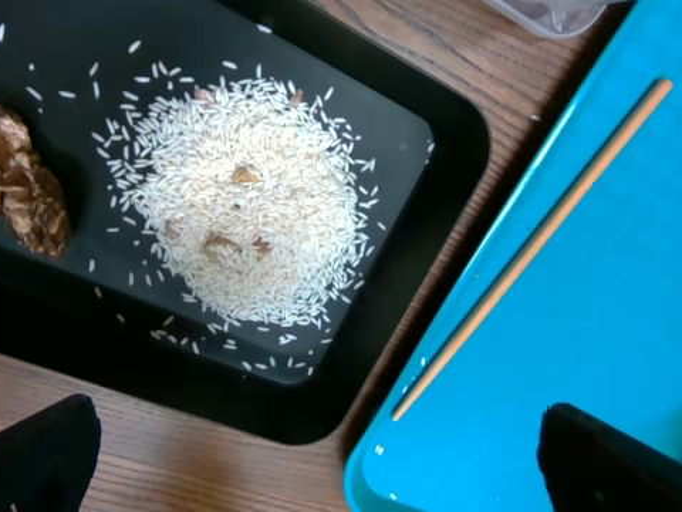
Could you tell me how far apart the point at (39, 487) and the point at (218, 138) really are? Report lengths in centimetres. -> 17.0 cm.
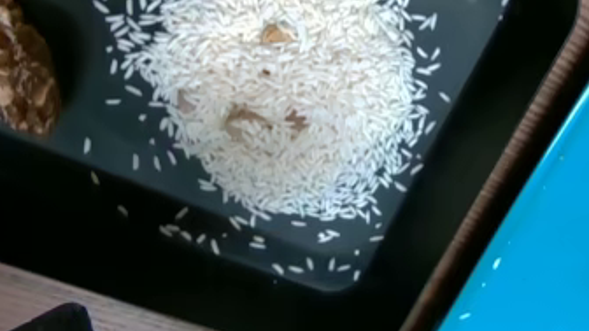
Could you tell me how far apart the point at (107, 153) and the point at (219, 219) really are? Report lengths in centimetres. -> 5.4 cm.
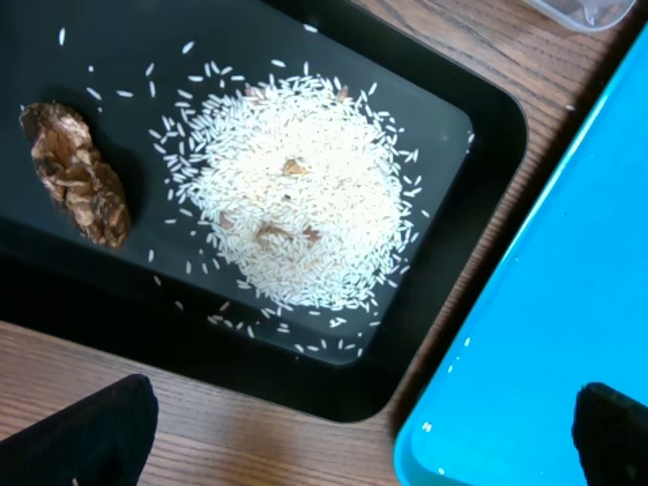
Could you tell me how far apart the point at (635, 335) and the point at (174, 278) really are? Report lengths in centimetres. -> 29.4 cm.
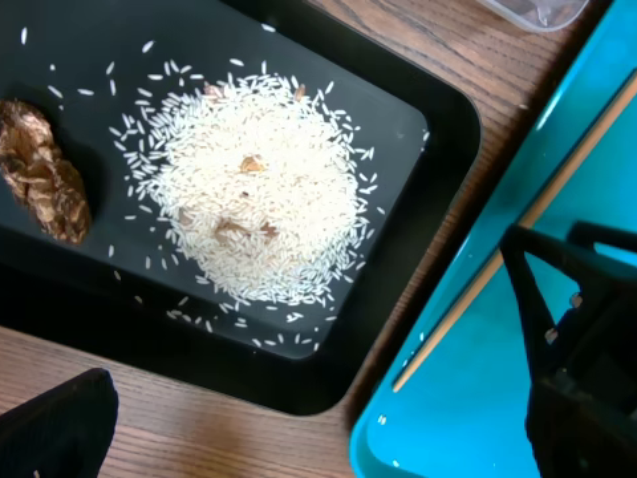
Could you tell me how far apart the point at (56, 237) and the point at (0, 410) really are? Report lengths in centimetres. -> 12.6 cm.
